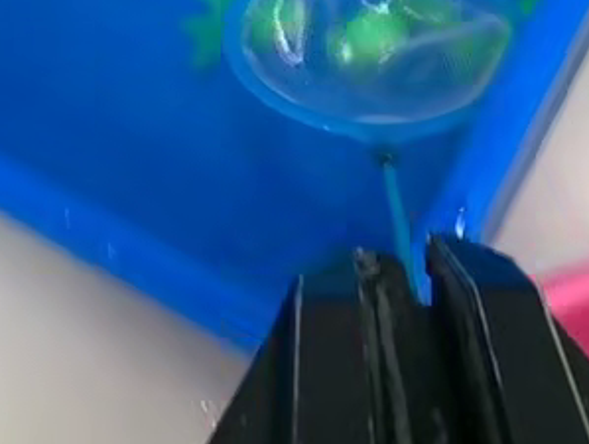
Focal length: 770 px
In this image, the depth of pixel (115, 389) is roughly 23.4 centimetres.
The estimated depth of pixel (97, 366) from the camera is 23.9 centimetres.
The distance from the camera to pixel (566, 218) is 20.9 centimetres.
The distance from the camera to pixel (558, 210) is 21.0 centimetres.
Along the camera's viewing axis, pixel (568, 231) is 20.8 centimetres out.
